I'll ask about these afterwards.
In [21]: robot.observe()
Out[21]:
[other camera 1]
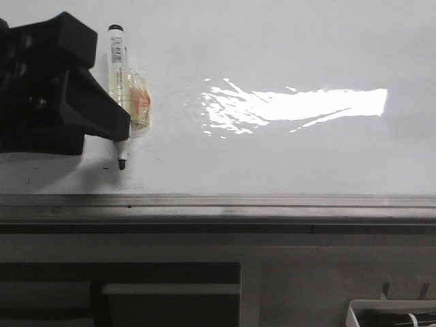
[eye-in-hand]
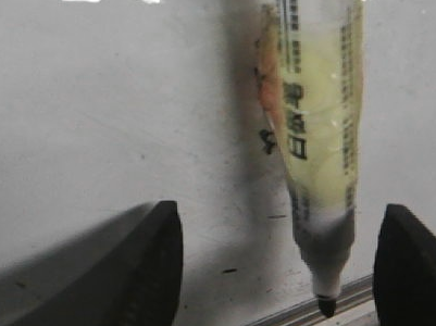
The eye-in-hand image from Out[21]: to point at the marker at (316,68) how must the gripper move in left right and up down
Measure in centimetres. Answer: 0.7 centimetres right; 3.9 centimetres up.
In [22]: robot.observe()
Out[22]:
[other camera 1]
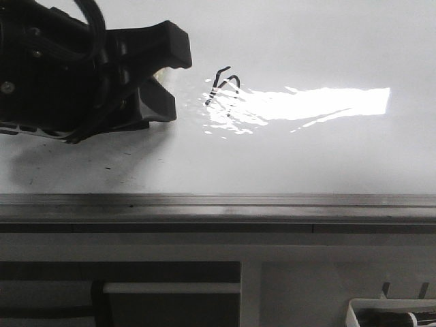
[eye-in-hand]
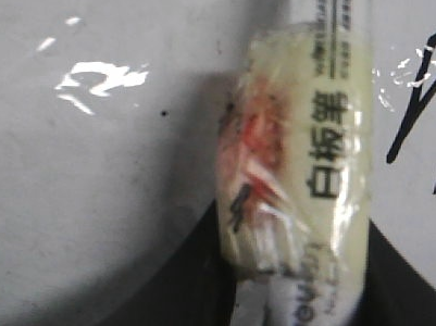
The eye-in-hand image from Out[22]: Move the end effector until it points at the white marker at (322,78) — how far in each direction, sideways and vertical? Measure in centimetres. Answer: 0.6 centimetres right; 4.6 centimetres up.
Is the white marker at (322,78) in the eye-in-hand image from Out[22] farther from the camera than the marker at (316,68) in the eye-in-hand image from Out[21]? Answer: No.
